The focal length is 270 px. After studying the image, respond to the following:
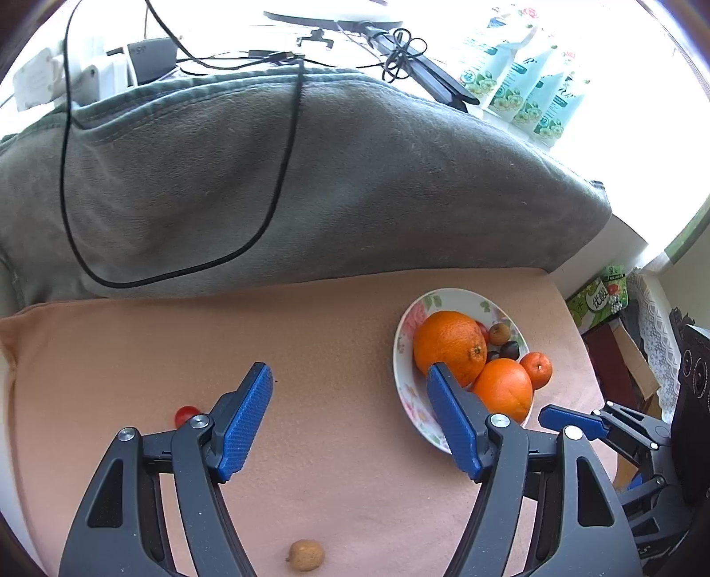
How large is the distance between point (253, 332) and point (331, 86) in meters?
0.21

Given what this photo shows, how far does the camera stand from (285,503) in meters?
0.16

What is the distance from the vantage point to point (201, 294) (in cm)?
23.0

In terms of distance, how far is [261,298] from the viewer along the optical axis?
0.835 feet

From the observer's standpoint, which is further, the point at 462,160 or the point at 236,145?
the point at 462,160

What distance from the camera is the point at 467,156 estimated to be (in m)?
0.17

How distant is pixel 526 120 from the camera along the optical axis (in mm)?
318

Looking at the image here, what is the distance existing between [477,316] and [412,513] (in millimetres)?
221

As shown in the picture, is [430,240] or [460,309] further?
[460,309]

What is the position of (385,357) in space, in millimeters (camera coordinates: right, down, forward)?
(34, 61, 256)

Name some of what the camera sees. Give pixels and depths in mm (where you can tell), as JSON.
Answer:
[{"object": "loose longan", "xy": [305, 554]}, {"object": "flowered white plate", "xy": [410, 329], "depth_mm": 247}, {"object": "grey folded blanket", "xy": [266, 177], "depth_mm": 160}, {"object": "loose cherry tomato", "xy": [185, 416]}]

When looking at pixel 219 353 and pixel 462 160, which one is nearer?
pixel 462 160

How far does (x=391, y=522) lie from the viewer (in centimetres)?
16.9

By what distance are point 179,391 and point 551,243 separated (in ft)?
1.57

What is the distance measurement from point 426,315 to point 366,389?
94 millimetres

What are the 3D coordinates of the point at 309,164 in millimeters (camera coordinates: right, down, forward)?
(-26, -81, 157)

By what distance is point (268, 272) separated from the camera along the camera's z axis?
0.735ft

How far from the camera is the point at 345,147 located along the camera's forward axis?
0.15 metres
